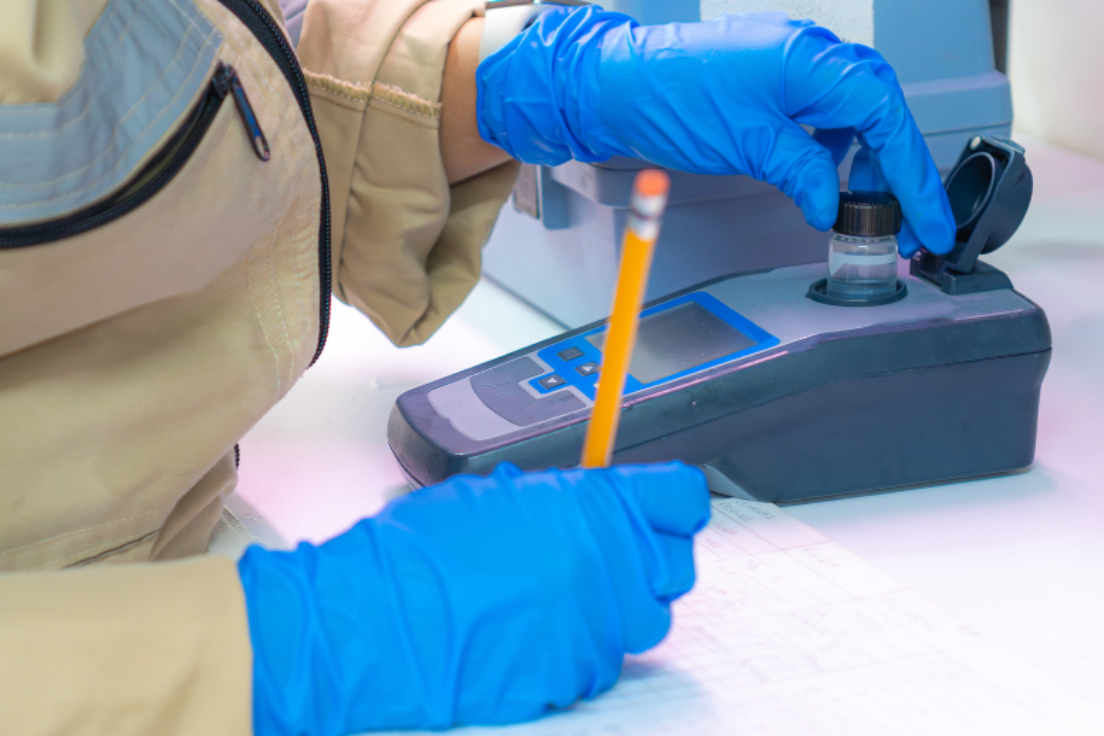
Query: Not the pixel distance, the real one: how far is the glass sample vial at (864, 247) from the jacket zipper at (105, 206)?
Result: 320 millimeters
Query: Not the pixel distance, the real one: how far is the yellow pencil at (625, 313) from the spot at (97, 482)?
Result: 211 millimeters
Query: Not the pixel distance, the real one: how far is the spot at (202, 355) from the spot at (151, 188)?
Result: 84 millimeters
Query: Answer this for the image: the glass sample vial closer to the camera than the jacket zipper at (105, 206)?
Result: no
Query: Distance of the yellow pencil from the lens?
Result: 506 millimeters
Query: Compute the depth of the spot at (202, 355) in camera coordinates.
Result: 630 millimeters
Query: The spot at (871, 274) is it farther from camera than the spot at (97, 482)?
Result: yes
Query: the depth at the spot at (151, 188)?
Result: 567 millimeters
